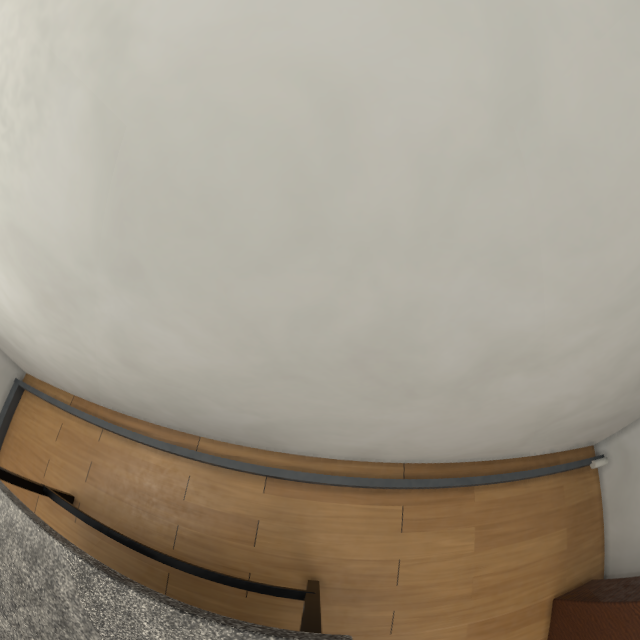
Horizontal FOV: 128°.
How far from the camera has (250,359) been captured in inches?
22.86

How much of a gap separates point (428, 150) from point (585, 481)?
1997 millimetres

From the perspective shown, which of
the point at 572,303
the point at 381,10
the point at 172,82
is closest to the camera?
the point at 381,10

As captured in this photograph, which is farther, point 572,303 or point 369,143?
point 572,303

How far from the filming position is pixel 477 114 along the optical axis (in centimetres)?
19.4

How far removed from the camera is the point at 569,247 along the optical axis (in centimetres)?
27.6

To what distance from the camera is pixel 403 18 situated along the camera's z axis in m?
0.14

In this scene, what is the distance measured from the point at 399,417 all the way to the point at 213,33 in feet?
2.80

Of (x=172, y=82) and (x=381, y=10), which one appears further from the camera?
(x=172, y=82)

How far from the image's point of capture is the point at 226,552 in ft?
2.97

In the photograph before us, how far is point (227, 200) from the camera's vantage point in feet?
1.00

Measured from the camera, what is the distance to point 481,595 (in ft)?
2.34

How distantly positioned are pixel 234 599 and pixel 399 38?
5.282 ft

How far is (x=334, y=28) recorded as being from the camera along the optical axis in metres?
0.15

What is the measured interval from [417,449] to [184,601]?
125.3 cm

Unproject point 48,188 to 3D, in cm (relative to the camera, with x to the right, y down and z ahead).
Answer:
(-44.1, -21.4, 27.8)

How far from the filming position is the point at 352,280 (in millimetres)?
384

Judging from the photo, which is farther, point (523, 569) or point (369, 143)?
point (523, 569)

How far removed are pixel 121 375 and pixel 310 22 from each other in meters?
1.04

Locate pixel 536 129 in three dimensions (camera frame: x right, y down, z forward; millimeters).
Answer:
(220, -193, 185)

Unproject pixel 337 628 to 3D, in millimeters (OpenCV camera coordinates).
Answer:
(73, 1282, 686)

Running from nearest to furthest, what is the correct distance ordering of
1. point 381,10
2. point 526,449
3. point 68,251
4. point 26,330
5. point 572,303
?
point 381,10 → point 572,303 → point 68,251 → point 26,330 → point 526,449

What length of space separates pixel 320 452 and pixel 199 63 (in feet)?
4.15
